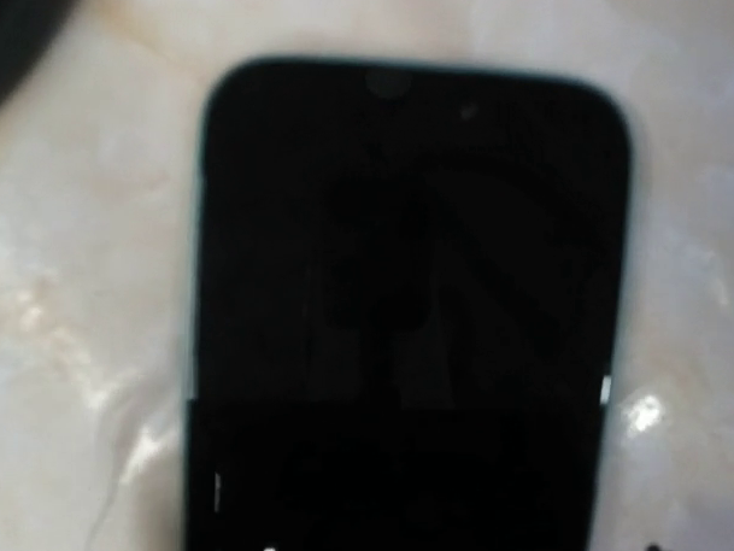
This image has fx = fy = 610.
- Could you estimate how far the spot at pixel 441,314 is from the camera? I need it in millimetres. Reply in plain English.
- The camera is separated from the spot at pixel 441,314 by 99 mm.
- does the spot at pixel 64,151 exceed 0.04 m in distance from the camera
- yes
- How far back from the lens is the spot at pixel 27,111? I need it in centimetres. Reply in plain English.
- Along the camera's viewing axis, the spot at pixel 27,111 is 10.4 cm out.
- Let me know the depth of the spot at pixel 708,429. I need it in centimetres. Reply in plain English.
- The camera is separated from the spot at pixel 708,429 by 10.7 cm.
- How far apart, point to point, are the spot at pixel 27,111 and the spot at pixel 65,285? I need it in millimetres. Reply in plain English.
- The direct distance between the spot at pixel 27,111 and the spot at pixel 65,285 works out to 34 mm.
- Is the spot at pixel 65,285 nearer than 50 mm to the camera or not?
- no
